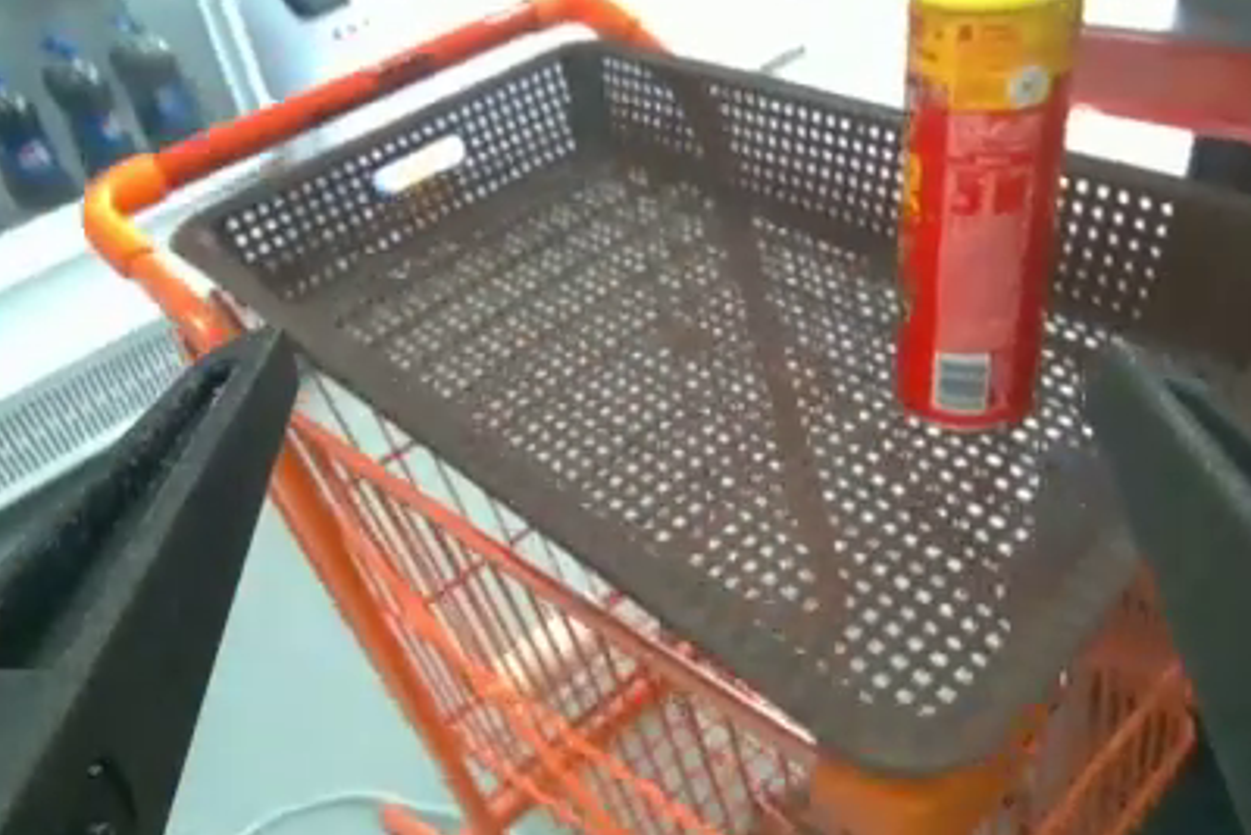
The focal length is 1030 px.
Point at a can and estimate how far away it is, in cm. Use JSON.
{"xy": [996, 14], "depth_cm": 36.5}
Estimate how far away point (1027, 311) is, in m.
0.445
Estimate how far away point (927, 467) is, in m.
0.483
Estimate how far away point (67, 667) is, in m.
0.078
